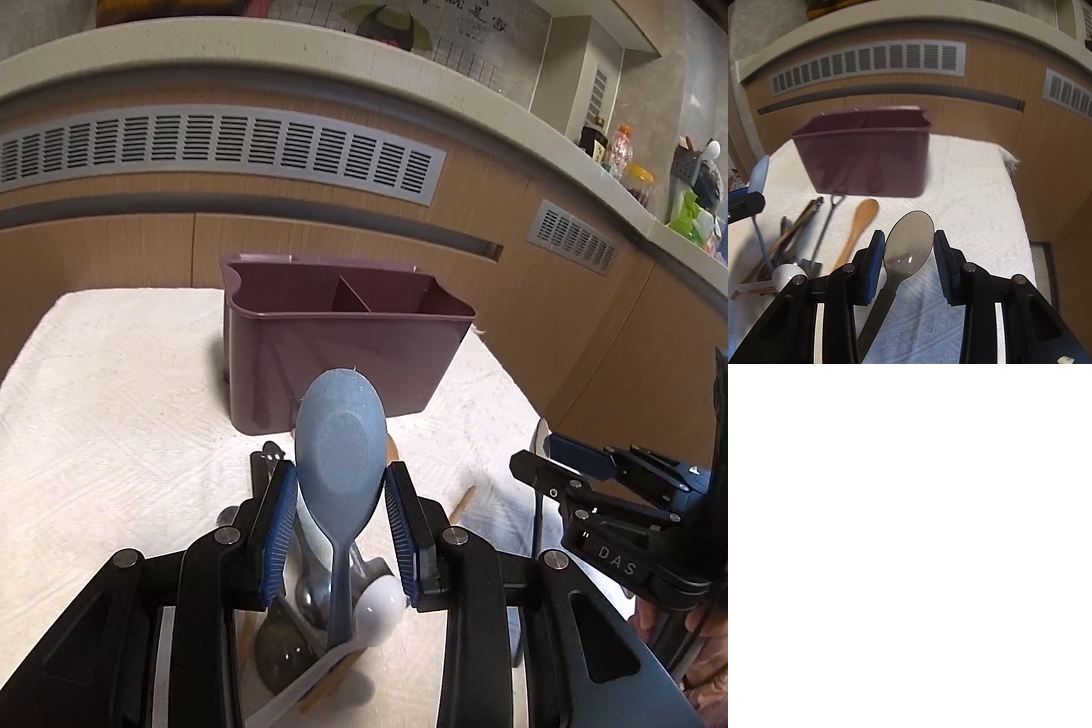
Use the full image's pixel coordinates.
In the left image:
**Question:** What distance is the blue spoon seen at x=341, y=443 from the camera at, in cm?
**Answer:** approximately 10.8 cm

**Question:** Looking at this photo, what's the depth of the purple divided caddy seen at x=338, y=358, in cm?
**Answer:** approximately 22.4 cm

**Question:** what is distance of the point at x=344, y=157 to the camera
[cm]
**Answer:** approximately 35.0 cm

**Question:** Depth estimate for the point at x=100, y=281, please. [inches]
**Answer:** approximately 13.2 in

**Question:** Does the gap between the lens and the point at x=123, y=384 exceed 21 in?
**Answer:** no

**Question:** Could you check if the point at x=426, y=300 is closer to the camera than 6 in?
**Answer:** no

